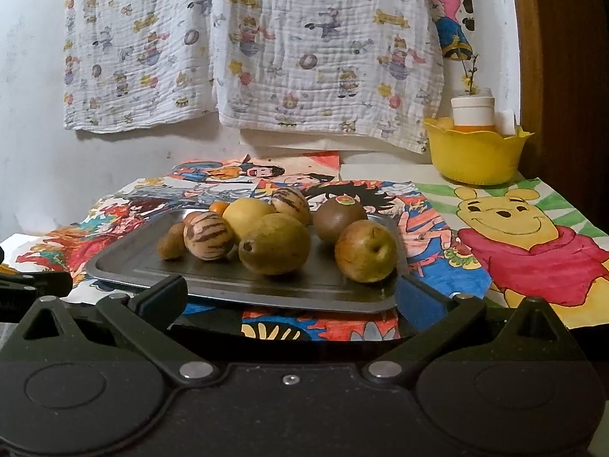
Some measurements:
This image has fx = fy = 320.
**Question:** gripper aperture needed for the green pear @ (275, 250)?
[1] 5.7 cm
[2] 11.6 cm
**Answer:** 1

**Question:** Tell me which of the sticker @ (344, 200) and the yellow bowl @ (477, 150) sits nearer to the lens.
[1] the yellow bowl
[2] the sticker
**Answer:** 2

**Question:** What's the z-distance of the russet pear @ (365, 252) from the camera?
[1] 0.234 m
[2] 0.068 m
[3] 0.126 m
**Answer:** 1

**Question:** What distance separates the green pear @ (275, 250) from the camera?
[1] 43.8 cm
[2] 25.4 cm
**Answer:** 2

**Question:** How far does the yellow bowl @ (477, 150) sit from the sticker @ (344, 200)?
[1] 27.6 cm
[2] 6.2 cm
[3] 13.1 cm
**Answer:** 1

